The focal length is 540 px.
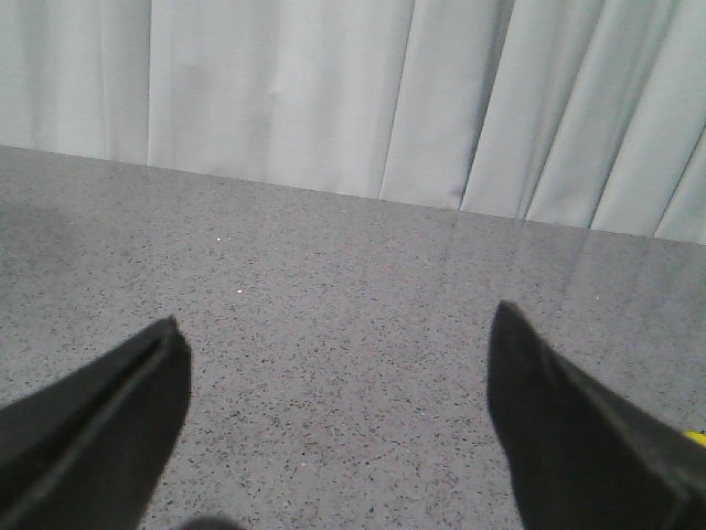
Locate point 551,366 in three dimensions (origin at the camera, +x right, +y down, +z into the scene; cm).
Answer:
(3.4, 2.2, 9.4)

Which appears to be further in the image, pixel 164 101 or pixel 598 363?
pixel 164 101

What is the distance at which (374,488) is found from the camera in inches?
13.03

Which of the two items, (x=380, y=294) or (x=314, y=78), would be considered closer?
(x=380, y=294)

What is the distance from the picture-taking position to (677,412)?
1.437ft

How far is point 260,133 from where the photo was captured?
2.344 feet

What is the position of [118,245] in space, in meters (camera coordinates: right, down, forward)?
(-0.233, 0.005, 0.540)

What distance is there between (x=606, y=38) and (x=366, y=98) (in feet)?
0.968

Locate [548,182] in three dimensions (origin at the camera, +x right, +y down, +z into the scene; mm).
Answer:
(265, -79, 739)

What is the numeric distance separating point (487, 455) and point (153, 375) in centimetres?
32.5

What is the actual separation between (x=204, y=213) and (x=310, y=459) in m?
0.367

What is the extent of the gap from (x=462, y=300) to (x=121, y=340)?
1.030ft

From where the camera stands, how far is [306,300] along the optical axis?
0.501m

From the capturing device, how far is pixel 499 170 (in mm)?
732

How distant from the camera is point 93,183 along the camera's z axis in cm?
65.9

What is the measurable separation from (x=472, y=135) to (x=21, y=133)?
59.6 cm

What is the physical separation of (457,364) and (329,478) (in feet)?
0.527

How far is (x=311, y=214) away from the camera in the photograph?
0.675 metres

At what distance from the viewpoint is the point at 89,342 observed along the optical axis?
408mm

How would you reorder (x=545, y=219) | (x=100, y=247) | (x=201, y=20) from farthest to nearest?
(x=545, y=219)
(x=201, y=20)
(x=100, y=247)

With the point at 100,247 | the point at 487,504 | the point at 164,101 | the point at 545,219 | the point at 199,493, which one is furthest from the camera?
the point at 545,219

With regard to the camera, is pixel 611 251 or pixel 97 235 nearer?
pixel 97 235

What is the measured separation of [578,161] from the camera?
2.379 feet
